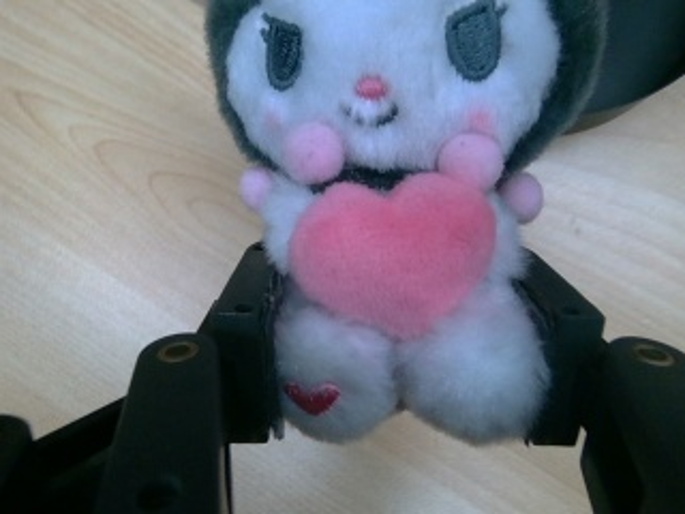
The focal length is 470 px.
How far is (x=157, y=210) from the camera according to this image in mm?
209

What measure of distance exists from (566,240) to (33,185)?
0.239m

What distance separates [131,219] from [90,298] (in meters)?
0.040

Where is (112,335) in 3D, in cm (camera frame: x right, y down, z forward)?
(-10.2, 3.5, 20.6)

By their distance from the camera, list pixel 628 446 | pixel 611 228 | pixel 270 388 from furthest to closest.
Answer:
pixel 611 228
pixel 270 388
pixel 628 446

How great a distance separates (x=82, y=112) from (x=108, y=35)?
3.8cm

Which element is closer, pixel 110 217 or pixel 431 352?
pixel 431 352

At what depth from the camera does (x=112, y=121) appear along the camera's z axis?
0.212 meters

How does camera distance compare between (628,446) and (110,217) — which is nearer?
(628,446)

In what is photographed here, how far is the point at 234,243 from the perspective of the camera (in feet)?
0.675

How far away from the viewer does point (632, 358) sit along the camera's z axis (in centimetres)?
6.8

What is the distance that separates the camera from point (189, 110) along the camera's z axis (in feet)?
0.692

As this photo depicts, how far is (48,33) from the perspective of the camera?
217 millimetres

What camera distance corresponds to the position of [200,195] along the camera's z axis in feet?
0.683

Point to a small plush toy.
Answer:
(392, 191)

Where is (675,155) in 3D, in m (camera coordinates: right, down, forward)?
(0.145, -0.044, 0.199)

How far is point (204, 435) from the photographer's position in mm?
55

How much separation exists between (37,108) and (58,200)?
4.5cm
